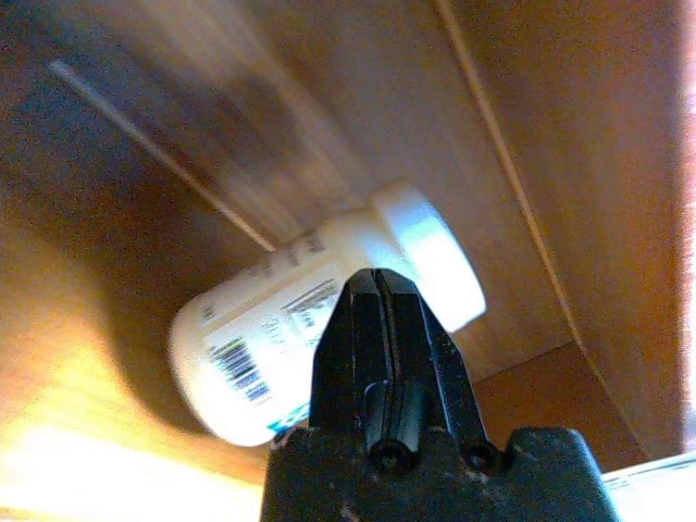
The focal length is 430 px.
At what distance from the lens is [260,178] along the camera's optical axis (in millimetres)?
235

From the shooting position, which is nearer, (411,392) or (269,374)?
(411,392)

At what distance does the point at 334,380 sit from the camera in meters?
0.074

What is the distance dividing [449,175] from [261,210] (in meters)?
0.116

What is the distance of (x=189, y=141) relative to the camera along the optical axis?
0.211 m

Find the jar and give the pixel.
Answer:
(327, 315)

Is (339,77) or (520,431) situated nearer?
(520,431)

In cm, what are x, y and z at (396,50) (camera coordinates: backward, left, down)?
(-20.3, -2.3, -10.2)

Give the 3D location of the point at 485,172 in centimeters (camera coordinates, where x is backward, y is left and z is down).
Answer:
(-26.6, -8.5, -5.6)

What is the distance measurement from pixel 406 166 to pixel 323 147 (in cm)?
5.2

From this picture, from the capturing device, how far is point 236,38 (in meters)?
0.185

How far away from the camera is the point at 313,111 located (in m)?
0.216

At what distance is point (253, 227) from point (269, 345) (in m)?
0.129

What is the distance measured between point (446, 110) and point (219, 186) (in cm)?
13.0

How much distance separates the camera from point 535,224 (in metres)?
0.296

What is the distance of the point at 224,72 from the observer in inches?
7.60

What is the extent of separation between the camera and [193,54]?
7.29 inches
